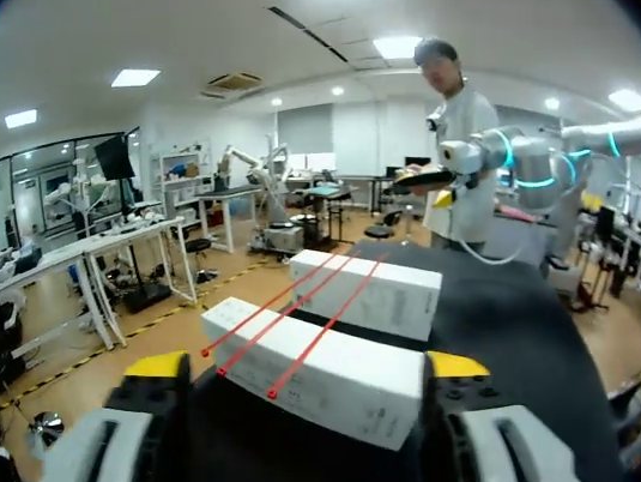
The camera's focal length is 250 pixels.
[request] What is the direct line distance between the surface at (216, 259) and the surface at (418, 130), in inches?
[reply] Around 168.6 in, point to point.
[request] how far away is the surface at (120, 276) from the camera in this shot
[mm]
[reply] 2109 mm.
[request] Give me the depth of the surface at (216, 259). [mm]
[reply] It's about 2884 mm away.
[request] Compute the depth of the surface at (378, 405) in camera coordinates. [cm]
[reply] Depth: 19.7 cm.
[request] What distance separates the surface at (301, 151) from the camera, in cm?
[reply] I'd estimate 585.1 cm.
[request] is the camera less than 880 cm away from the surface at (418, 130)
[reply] Yes
